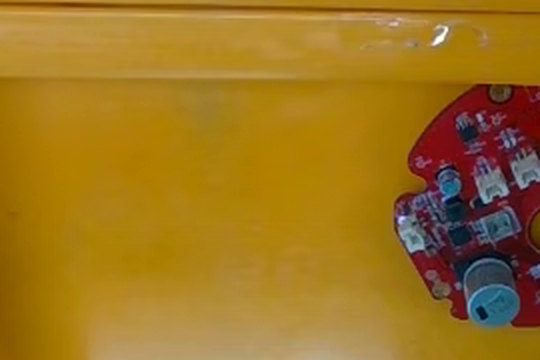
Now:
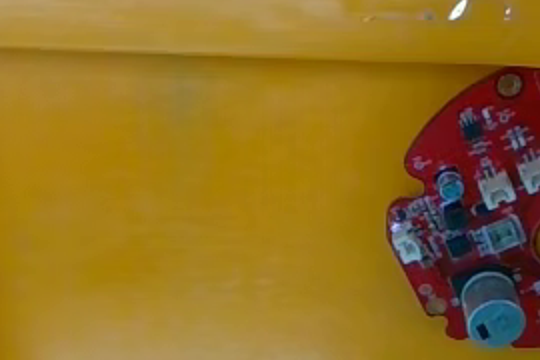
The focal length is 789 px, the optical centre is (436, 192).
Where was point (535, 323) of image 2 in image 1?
[532, 304]
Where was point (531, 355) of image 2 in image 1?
[529, 333]
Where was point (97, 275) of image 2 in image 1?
[138, 264]
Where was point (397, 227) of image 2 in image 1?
[403, 219]
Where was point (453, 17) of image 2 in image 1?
[435, 43]
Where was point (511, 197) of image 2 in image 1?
[504, 191]
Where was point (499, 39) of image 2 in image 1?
[476, 61]
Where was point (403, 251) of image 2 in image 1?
[408, 241]
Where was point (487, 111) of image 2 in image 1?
[480, 115]
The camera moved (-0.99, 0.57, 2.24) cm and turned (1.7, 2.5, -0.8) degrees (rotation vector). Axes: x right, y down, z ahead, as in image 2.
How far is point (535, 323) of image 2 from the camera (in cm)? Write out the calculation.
Match in image 1: (532, 304)
Lens distortion: small
Corrected for the turn = (532, 304) rotated by (-1.7, -2.5, 0.8) degrees = (496, 329)
Shift in x = 496 - 535 = -39 px
Pixels from centre = 496 - 436 = 60 px
Depth = (focal length * move right - pixels from centre * move ahead) / shift = (789 * (-0.99) - 60 * 2.24) / (-39) = (-781.11 - 134.4) / (-39) = -915.51 / (-39) = 23.5 cm
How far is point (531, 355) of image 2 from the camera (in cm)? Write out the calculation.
Match in image 1: (529, 333)
Lens distortion: small
Corrected for the turn = (529, 333) rotated by (-1.7, -2.5, 0.8) degrees = (493, 358)
Shift in x = 493 - 531 = -38 px
Pixels from centre = 493 - 436 = 57 px
Depth = (focal length * move right - pixels from centre * move ahead) / shift = (789 * (-0.99) - 57 * 2.24) / (-38) = (-781.11 - 127.68) / (-38) = -908.79 / (-38) = 23.9 cm
